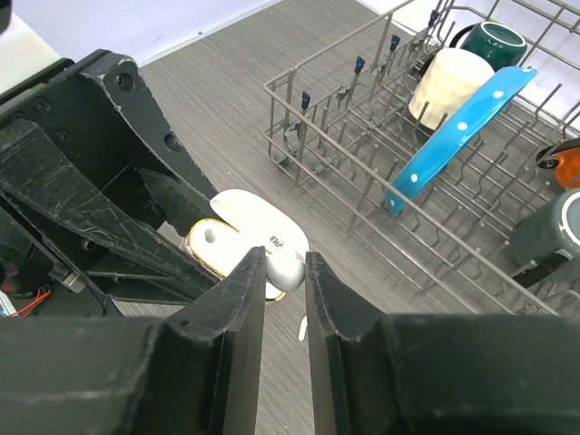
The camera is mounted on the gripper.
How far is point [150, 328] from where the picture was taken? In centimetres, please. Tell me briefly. 3.6 centimeters from the camera.
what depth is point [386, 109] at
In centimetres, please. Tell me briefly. Roughly 55.6 centimeters.
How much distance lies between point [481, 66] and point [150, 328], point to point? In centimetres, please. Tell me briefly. About 54.6 centimeters apart.
